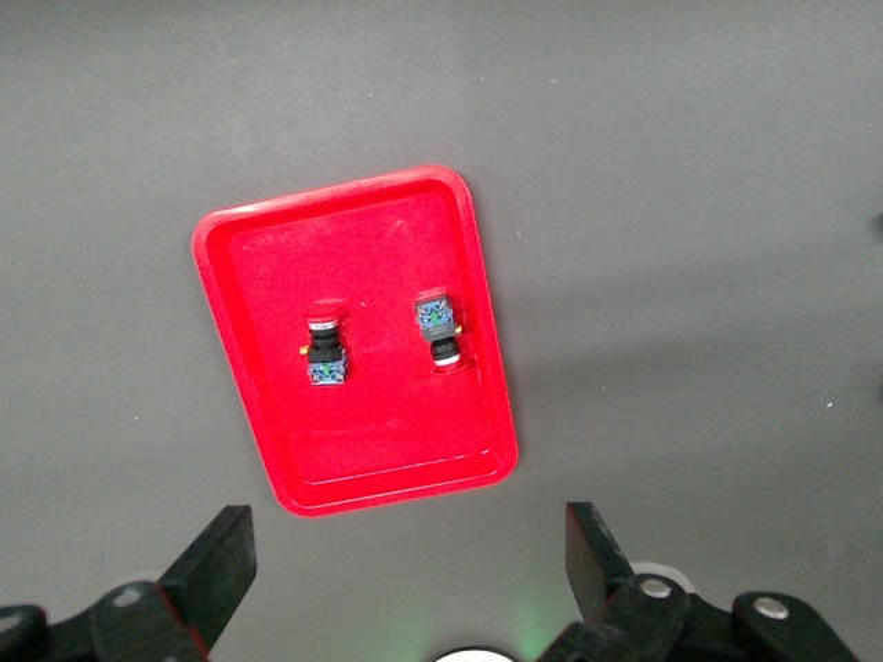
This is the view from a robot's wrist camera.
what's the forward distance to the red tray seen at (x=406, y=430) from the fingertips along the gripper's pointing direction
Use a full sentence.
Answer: Projected onto the approach axis, the distance from the fingertips to the red tray seen at (x=406, y=430) comes to 41.5 cm.
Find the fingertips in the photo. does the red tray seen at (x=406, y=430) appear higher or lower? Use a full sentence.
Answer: In the photo, the red tray seen at (x=406, y=430) appears higher than the fingertips.
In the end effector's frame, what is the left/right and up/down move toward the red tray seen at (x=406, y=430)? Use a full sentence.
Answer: The in-plane displacement from the gripper axis to the red tray seen at (x=406, y=430) amounts to 3.3 cm to the left and 7.7 cm down.
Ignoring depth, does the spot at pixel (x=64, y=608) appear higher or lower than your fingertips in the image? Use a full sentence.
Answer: The spot at pixel (x=64, y=608) is lower in the image.
